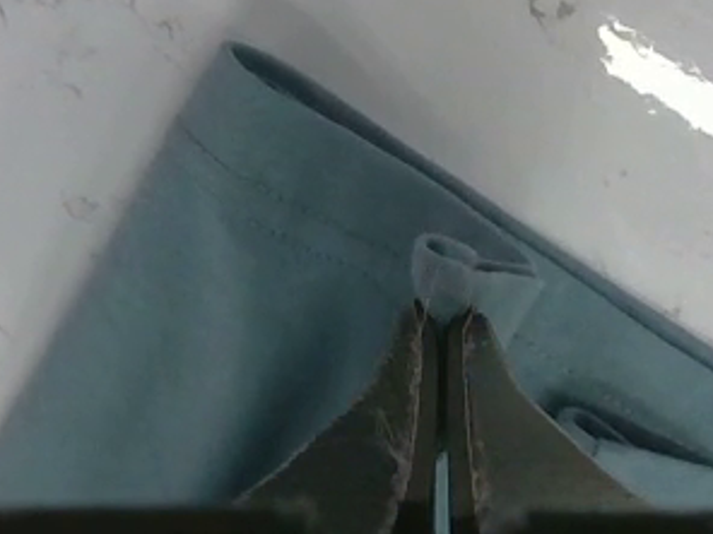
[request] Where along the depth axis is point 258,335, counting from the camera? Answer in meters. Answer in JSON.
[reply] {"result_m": 0.20}
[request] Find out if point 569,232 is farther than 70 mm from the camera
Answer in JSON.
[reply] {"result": true}
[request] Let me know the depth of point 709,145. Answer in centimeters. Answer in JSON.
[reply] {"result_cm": 17}
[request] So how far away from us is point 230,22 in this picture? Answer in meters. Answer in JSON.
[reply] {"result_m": 0.18}
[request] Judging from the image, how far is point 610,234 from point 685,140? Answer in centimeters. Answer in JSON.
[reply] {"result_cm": 2}
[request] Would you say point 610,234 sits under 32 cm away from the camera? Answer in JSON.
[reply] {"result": true}
